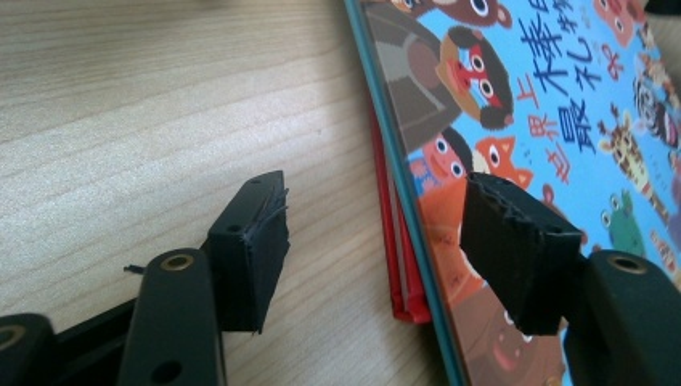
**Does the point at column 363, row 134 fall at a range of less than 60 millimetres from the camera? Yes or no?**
no

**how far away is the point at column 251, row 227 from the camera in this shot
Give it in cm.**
That's 6.7 centimetres.

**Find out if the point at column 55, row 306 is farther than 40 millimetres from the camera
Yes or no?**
yes

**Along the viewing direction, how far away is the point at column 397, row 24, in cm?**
Somewhere near 12.5 centimetres.

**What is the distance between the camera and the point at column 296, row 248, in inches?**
It's 4.3 inches away.

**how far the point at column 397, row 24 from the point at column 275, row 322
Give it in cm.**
Roughly 10.8 centimetres.

